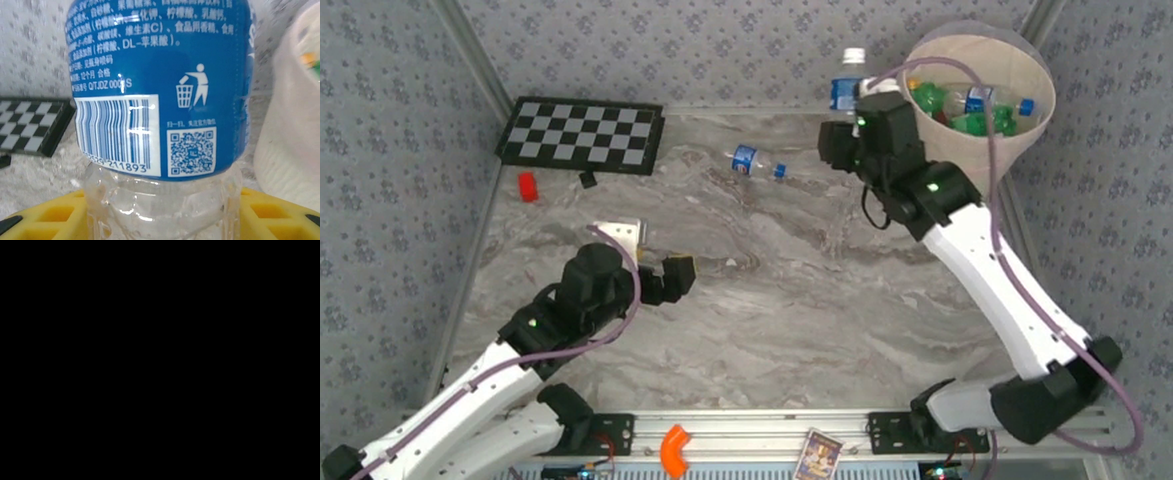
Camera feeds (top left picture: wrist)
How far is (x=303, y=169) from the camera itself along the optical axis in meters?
0.229

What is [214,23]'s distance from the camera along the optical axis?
0.056 meters

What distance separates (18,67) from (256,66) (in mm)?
681

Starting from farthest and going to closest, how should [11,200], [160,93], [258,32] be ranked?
[11,200] → [258,32] → [160,93]

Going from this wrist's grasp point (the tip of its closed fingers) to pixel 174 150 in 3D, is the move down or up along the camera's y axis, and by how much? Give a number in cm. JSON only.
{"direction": "up", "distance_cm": 2.6}

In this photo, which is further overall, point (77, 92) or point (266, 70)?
point (266, 70)

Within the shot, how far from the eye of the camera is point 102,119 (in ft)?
0.198

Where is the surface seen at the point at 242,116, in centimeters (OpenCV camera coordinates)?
(2.9, -0.1, 6.9)

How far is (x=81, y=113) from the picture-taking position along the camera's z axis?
0.066m

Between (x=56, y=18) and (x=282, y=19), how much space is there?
502 millimetres

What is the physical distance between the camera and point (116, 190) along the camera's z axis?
6.7 centimetres

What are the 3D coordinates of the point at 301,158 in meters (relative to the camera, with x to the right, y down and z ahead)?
(0.160, 0.043, 0.220)

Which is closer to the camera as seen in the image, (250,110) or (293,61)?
(293,61)

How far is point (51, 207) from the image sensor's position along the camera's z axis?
0.071 meters

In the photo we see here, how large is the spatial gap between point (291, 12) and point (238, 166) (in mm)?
342

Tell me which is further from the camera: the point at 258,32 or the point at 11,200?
the point at 11,200

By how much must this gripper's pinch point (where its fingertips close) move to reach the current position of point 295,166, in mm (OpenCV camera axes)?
(165, 21, 146)

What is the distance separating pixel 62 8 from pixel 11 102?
390mm

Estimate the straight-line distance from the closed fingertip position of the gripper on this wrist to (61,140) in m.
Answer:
0.550

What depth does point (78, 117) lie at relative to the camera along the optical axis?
0.067 meters

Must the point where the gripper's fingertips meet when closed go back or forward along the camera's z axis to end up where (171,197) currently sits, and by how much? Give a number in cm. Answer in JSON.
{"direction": "back", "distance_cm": 2.7}

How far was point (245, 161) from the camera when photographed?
1.448 ft

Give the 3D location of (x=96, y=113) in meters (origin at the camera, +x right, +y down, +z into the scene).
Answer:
(-0.020, -0.002, 0.061)

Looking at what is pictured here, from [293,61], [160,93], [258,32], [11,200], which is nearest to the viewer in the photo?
[160,93]

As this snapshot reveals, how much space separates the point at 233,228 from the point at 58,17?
1.747 feet

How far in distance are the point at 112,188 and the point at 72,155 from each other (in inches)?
20.21

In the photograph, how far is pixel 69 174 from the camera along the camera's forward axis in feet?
1.620
